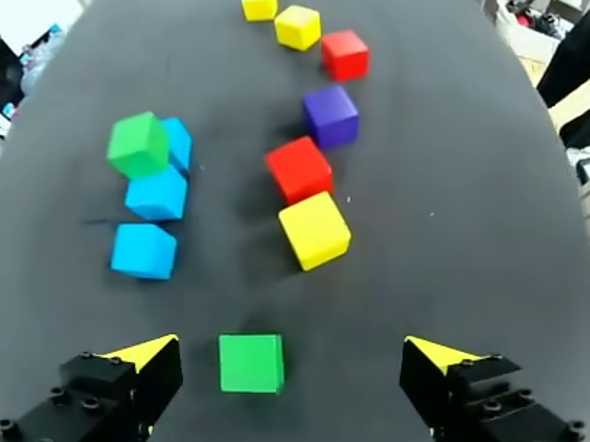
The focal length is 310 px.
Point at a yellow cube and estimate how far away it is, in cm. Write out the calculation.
Location: (313, 223)
Edges: (290, 242), (341, 219)
Span in the image = √((341 − 290)² + (242 − 219)²) = 56 px
True span ≈ 3.1 cm
Distance = focal length × true span ÷ span in the image = 310 × 3.1 ÷ 56 = 17.2 cm
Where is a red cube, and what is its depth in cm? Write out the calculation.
Location: (300, 170)
Edges: (276, 184), (325, 159)
Span in the image = √((325 − 276)² + (184 − 159)²) = 55 px
True span ≈ 3.3 cm
Distance = focal length × true span ÷ span in the image = 310 × 3.3 ÷ 55 = 18.6 cm
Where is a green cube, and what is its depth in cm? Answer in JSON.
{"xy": [252, 356], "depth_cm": 14.6}
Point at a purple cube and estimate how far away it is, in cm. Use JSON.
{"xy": [332, 117], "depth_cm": 18.7}
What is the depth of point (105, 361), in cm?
7.1
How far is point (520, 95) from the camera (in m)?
0.215
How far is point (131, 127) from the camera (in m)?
0.169
